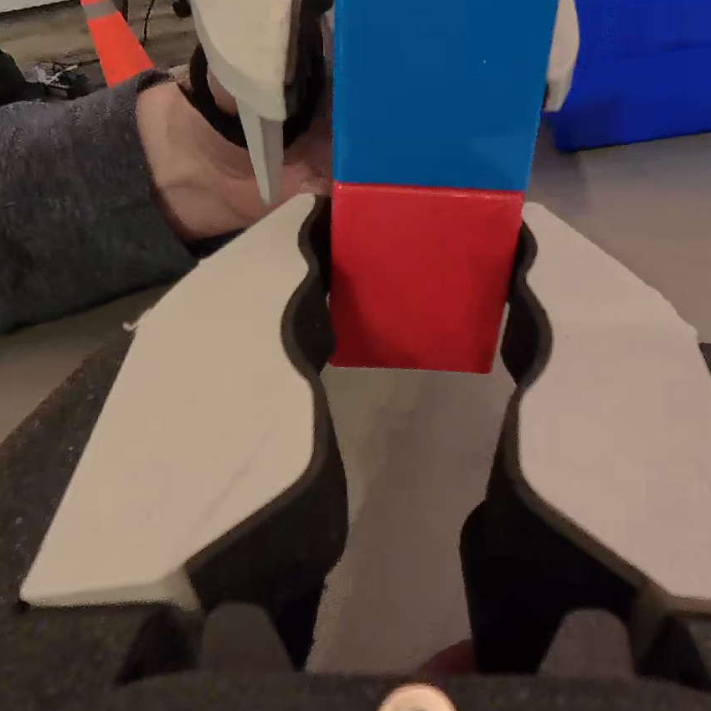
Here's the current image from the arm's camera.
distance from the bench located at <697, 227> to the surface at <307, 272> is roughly 24.6cm
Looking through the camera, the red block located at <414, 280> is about 11.5cm away.
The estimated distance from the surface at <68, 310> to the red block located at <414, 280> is 27.5cm.
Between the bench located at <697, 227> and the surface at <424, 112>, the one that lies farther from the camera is the bench located at <697, 227>.
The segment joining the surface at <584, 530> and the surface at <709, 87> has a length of 33.6cm.
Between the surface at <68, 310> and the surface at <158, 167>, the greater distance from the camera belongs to the surface at <68, 310>.
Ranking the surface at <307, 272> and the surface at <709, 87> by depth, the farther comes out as the surface at <709, 87>.
